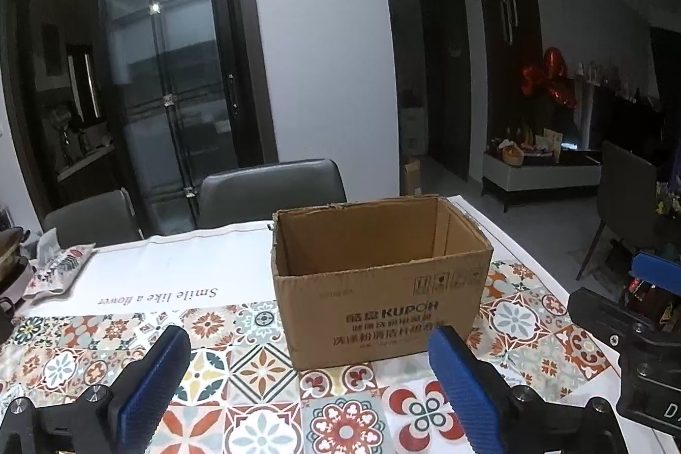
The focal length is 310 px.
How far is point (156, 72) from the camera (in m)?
1.25
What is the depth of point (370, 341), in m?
0.34
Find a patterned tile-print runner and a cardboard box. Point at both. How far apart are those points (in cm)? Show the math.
Patterned tile-print runner: pixel (243, 416), depth ≈ 31.7 cm
Cardboard box: pixel (365, 278), depth ≈ 29.0 cm
Difference in the image plane ≈ 21.1 cm
Depth difference = 31.7 − 29.0 = 2.7 cm
Distance = √(difference in the image plane² + depth difference²) = √(21.1² + 2.7²) = 21.3 cm
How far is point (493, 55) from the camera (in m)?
1.83
